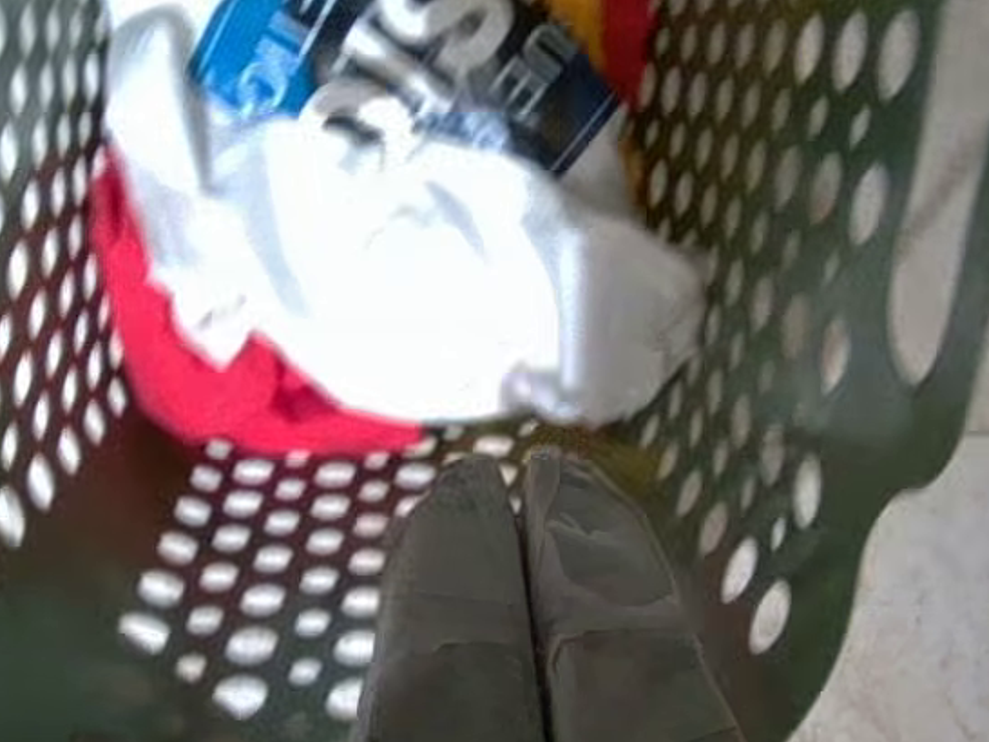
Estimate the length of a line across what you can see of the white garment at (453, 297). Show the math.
Actual span ≈ 22.5 cm
Edges: (119, 155), (659, 385)
Span in pixels = √((659 - 119)² + (385 - 155)²) = 587 px
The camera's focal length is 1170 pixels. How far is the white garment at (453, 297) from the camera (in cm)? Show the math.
Distance = focal length · actual span / span in pixels = 1170 · 22.5 / 587 = 44.8 cm
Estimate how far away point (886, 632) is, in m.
0.673
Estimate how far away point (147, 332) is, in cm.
47.2
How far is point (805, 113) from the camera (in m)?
0.343
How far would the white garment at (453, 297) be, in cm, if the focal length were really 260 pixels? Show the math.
Distance = focal length · actual span / span in pixels = 260 · 22.5 / 587 = 10.0 cm
